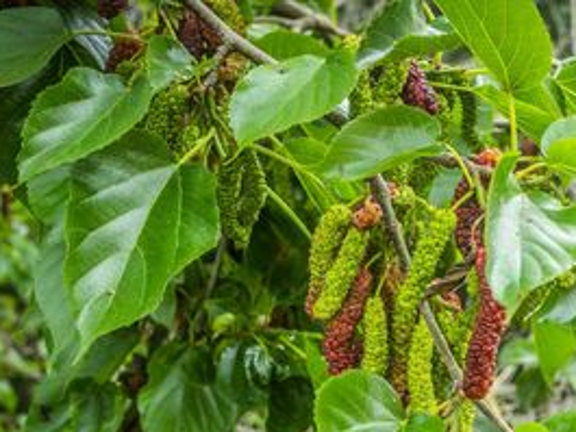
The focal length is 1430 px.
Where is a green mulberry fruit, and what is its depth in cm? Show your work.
Location: (374, 335)
Opposite edges: (374, 294), (374, 372)
Span in the image = 372 − 294 = 78 px
Physical span ≈ 2.9 cm
Depth = focal length × physical span ÷ span in the image = 1430 × 2.9 ÷ 78 = 53.2 cm
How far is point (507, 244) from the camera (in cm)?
48.3
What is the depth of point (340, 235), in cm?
56.2
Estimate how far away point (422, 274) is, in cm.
52.6
